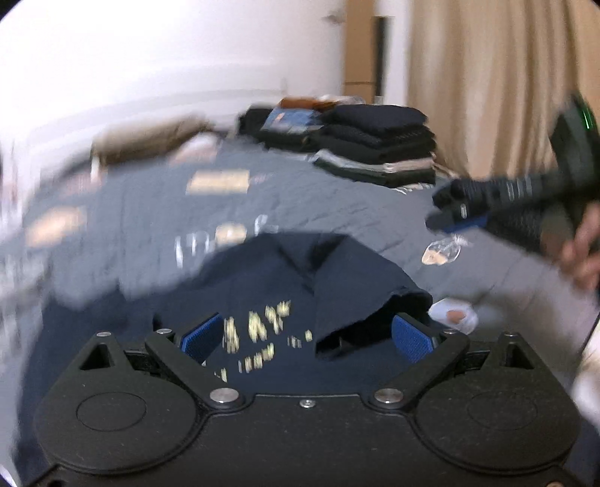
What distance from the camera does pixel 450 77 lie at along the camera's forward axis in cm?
125.2

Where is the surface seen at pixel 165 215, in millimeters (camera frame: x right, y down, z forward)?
(-316, -69, 568)

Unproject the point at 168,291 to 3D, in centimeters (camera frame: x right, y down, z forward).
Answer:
(-17.5, 5.7, 32.1)

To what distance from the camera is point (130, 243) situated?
44.9 centimetres

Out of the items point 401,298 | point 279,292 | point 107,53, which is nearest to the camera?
point 401,298

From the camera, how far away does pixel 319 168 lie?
0.950 m

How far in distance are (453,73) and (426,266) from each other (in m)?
1.466

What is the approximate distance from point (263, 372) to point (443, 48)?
1825 mm

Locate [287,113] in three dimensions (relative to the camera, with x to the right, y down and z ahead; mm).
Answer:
(-83, -572, 1110)

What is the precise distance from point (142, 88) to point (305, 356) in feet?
5.601

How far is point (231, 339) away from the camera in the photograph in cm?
25.7

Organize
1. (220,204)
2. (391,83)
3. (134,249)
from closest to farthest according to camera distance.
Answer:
(134,249) → (220,204) → (391,83)

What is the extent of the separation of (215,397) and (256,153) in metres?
1.211

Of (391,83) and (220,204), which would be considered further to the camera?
(391,83)

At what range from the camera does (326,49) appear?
1.784 m

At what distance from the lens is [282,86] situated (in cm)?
173.5

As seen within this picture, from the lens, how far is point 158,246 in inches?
17.41

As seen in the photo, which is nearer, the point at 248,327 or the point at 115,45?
the point at 248,327

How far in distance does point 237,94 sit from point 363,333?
1772mm

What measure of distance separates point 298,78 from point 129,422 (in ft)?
7.024

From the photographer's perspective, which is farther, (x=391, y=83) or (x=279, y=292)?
(x=391, y=83)

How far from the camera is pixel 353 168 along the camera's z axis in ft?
2.664

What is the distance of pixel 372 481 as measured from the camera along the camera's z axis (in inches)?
1.40
